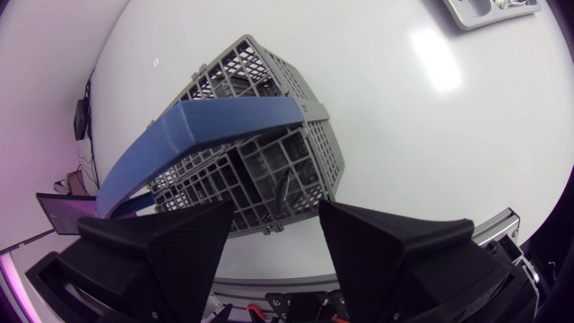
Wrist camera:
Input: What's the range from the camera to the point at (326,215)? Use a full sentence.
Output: From the lens, the point at (326,215) is about 0.104 m away.
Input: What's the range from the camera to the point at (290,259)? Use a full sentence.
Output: From the lens, the point at (290,259) is about 0.306 m away.
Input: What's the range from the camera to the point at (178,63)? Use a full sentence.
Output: From the lens, the point at (178,63) is about 0.330 m away.
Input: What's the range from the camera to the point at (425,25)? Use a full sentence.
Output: From the lens, the point at (425,25) is about 0.167 m away.
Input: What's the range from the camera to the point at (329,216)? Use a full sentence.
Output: From the lens, the point at (329,216) is about 0.099 m away.
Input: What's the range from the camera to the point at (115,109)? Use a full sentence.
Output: From the lens, the point at (115,109) is about 0.482 m away.
